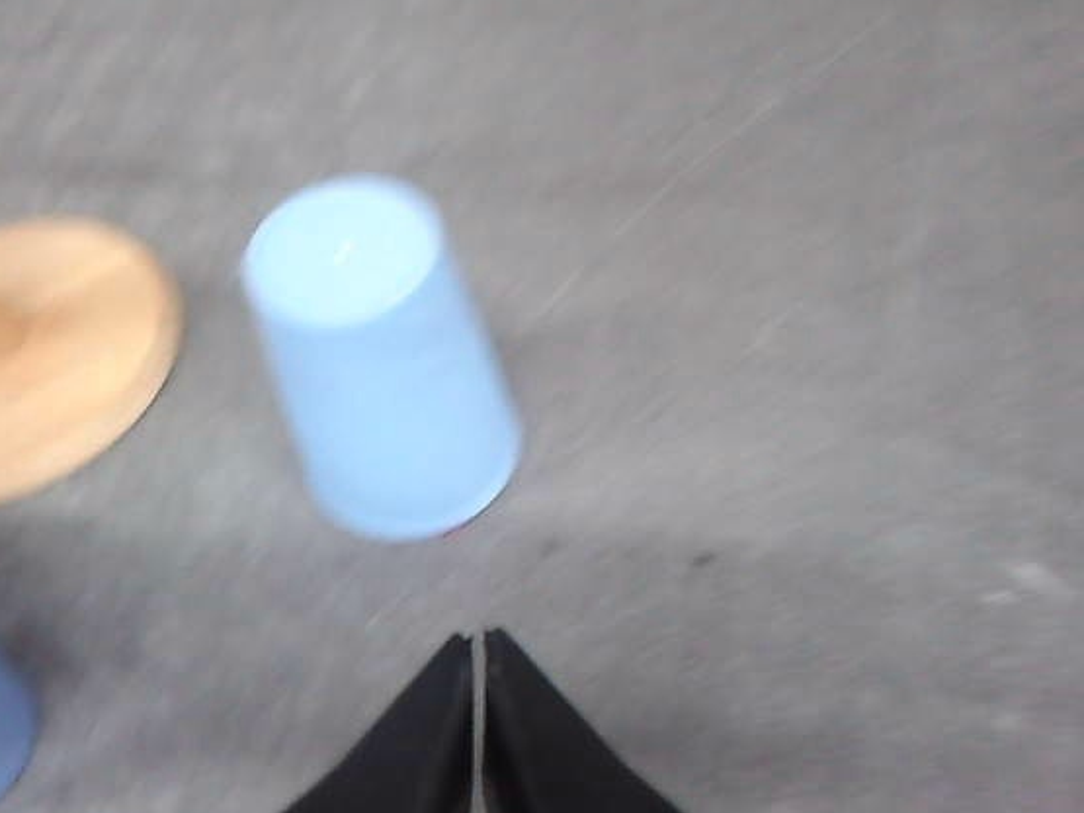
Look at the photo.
[INFO] the cup at (x=391, y=385) len: 13 cm
[INFO] the cup at (x=391, y=385) breadth: 7 cm
[INFO] the cup at (x=391, y=385) distance to camera: 26 cm
